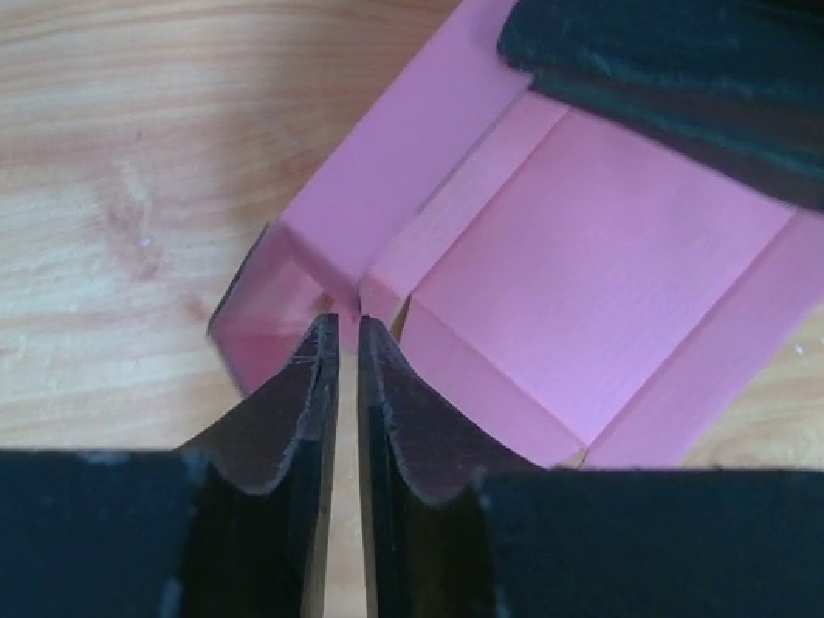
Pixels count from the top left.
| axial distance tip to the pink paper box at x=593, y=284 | 5 centimetres |
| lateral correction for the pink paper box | right |
